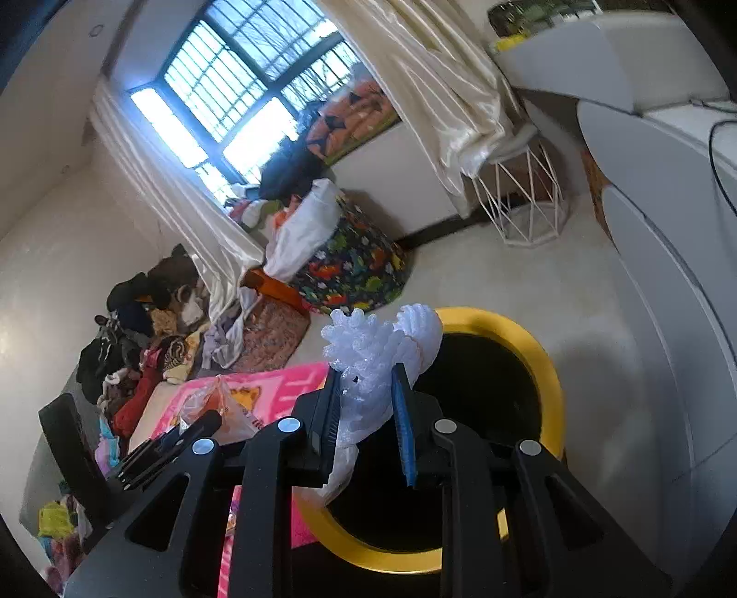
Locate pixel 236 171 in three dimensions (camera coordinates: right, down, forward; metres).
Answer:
(-1.240, -1.238, 2.291)

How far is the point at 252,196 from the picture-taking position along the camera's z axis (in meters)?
1.89

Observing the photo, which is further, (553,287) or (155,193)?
(155,193)

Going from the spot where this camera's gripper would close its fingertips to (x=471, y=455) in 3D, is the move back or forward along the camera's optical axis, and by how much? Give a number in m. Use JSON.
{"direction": "back", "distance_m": 0.066}

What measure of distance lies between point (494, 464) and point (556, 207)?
1163 mm

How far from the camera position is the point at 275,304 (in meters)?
1.65

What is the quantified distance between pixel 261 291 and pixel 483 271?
125.2 centimetres

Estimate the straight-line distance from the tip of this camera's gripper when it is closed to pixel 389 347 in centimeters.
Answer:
1.8

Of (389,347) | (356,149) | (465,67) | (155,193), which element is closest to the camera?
(389,347)

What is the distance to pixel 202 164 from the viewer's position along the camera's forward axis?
2.10 metres

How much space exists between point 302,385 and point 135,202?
265.9 cm

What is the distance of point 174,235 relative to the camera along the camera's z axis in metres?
1.84

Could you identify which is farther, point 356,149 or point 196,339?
point 196,339

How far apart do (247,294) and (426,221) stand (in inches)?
43.29

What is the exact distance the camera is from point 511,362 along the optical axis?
0.24m

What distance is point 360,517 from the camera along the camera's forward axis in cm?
21.9

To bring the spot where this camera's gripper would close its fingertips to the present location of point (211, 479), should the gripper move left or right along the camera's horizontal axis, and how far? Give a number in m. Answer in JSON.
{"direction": "left", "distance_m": 0.041}

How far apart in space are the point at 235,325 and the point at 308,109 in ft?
4.26

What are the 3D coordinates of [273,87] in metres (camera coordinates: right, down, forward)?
(-0.725, -1.672, 1.644)

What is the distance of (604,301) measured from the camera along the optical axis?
639 millimetres

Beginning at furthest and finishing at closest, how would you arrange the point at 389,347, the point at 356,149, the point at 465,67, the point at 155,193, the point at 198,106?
1. the point at 198,106
2. the point at 155,193
3. the point at 356,149
4. the point at 465,67
5. the point at 389,347

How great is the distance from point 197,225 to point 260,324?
841 millimetres

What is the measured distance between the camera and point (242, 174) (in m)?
2.31

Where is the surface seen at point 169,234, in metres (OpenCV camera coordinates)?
(-1.602, -0.544, 1.837)

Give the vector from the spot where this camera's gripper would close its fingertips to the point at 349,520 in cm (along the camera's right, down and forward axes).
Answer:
(-1.8, 17.4, 8.3)

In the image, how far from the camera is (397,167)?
4.092ft
